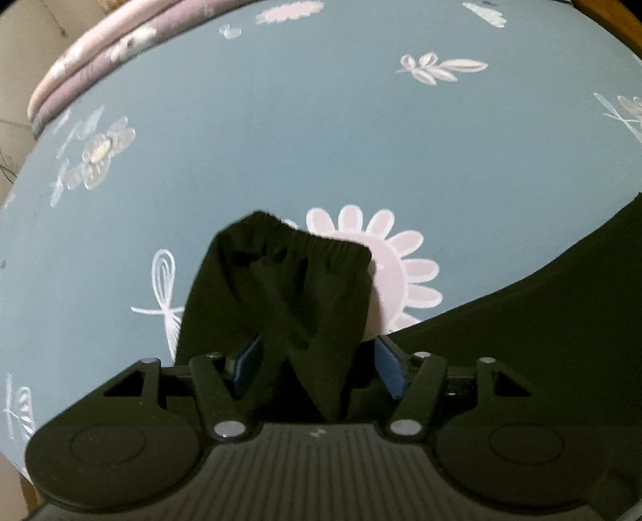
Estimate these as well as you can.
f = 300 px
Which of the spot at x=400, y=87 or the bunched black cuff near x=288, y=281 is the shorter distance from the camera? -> bunched black cuff near x=288, y=281
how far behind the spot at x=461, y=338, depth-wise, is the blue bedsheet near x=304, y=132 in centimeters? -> 12.3
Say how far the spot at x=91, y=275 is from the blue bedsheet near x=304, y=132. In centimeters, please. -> 27.9
